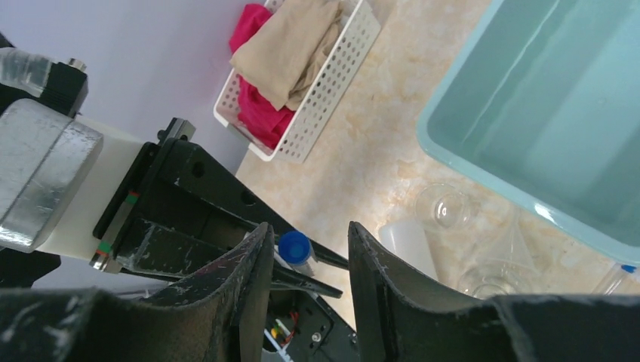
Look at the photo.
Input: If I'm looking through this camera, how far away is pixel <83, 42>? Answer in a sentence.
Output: Pixel <83, 42> appears at a camera distance of 45.5cm.
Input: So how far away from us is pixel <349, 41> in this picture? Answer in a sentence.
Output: Relative to the camera, pixel <349, 41> sits at a depth of 49.5cm.
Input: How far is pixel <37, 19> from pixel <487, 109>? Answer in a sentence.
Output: Pixel <487, 109> lies at a distance from pixel <37, 19> of about 58.1cm.
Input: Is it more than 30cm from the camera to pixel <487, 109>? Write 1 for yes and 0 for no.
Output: 1
